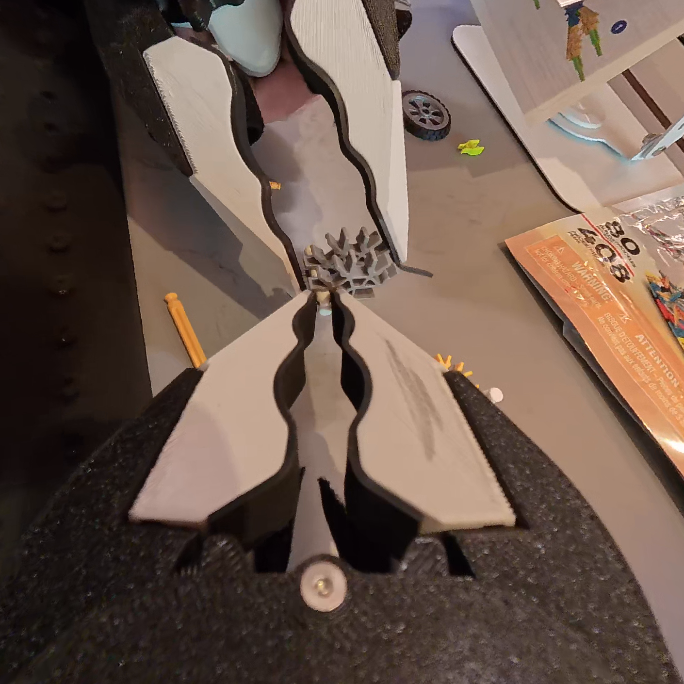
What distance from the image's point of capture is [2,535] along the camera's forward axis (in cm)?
11.9

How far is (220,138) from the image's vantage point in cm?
13.6

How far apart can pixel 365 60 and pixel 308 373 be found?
0.129 metres

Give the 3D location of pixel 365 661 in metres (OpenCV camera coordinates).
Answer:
(0.003, 0.037, 0.045)

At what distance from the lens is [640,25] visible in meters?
0.212

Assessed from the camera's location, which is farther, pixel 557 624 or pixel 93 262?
pixel 93 262

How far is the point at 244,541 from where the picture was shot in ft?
0.229

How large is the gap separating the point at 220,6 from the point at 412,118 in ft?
0.597

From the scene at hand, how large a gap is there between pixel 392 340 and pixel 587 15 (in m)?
0.254

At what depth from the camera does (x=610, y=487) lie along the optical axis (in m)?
0.218

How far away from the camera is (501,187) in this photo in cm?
29.4

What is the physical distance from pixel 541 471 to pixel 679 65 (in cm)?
66.4

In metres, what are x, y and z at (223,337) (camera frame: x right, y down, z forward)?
(-0.058, -0.002, 0.186)

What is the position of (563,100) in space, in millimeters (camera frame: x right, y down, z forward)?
(129, -142, 232)

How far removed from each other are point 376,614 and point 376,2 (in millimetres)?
165

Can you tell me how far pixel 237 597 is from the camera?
0.164 feet

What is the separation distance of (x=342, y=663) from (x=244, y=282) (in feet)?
0.582

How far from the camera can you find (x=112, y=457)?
0.072 metres

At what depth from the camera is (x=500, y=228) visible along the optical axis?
0.276 m
